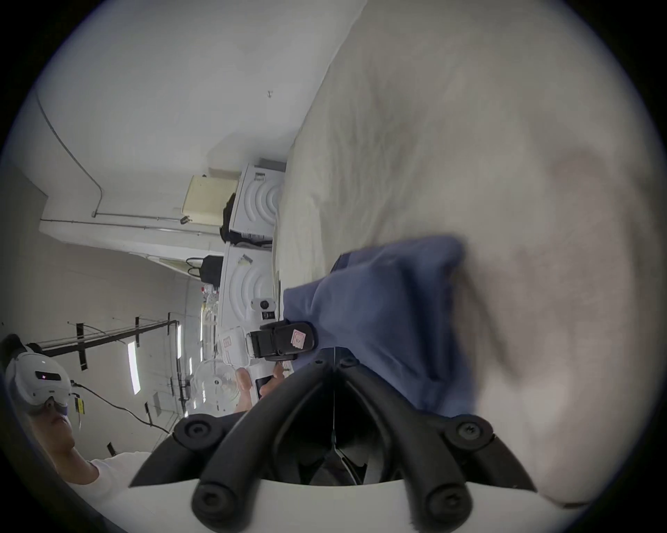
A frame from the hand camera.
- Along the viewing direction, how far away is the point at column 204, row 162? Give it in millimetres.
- 1361 millimetres
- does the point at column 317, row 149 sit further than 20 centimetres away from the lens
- yes
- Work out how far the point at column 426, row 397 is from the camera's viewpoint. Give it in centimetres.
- 10.0 centimetres
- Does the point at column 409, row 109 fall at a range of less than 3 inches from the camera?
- no
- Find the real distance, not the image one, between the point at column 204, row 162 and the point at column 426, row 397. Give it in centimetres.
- 202.7 centimetres
